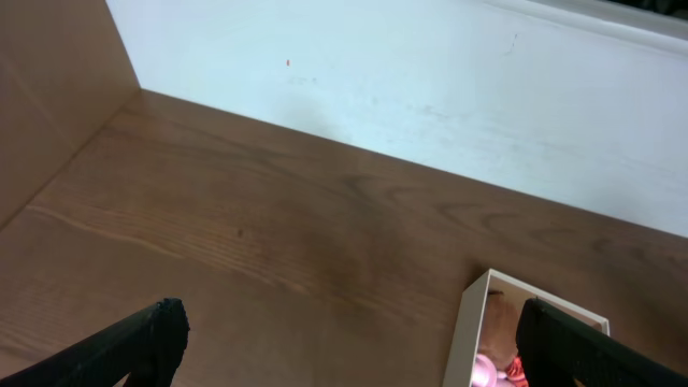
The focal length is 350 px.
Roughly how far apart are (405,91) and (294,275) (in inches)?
15.28

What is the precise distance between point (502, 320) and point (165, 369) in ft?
1.719

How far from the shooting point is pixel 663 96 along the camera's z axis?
1.761ft

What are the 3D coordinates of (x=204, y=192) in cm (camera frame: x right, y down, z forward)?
(-27.0, -0.2, 66.7)

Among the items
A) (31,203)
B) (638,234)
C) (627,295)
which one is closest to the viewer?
(31,203)

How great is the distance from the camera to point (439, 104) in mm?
652

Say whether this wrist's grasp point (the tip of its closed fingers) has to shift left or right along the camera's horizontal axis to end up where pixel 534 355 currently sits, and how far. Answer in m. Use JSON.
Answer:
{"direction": "right", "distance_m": 0.046}

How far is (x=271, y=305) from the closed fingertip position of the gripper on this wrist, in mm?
502

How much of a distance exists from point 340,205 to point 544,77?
416 mm

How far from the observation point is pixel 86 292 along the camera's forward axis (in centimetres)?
53.3

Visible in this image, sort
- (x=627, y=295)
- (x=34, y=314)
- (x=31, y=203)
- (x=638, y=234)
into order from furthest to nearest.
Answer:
(x=638, y=234), (x=627, y=295), (x=31, y=203), (x=34, y=314)

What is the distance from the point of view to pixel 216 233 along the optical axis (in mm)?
621

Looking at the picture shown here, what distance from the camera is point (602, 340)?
0.223 feet

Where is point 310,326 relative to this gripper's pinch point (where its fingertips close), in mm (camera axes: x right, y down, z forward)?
(-56, 176, 456)

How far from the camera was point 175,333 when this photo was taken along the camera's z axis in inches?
3.67

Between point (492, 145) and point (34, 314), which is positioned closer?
point (34, 314)

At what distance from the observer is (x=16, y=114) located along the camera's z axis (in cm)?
54.4

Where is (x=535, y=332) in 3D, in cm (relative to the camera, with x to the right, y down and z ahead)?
(4.5, 3.3, 8.2)

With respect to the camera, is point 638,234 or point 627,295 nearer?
point 627,295

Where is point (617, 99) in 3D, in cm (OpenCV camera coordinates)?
(44.0, -15.3, 55.9)

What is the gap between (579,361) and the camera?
0.067 meters

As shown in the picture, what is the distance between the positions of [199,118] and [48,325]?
46.5cm

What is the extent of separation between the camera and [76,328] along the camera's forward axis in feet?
1.651

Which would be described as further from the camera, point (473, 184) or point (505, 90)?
point (473, 184)

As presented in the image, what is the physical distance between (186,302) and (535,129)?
67.6cm

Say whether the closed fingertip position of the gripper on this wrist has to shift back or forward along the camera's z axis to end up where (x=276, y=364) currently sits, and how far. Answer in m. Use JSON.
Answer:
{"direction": "forward", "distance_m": 0.416}

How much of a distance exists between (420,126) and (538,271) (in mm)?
361
